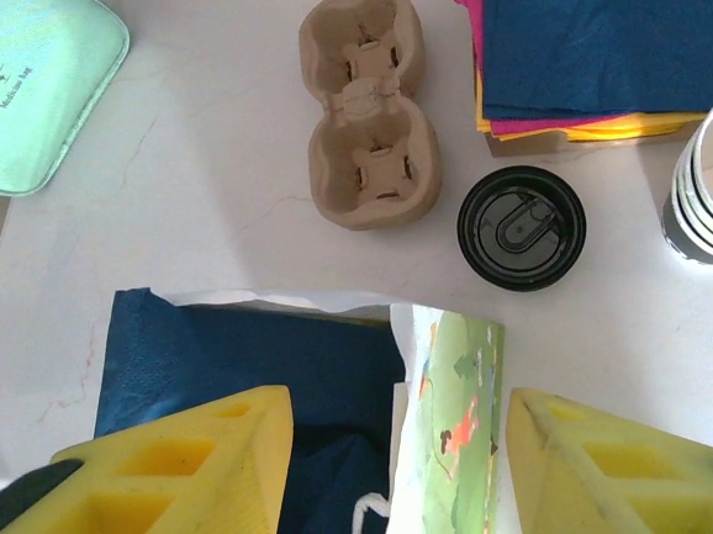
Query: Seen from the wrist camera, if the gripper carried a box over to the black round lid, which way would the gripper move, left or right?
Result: Right
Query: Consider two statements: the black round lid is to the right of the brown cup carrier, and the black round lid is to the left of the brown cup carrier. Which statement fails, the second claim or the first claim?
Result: The second claim
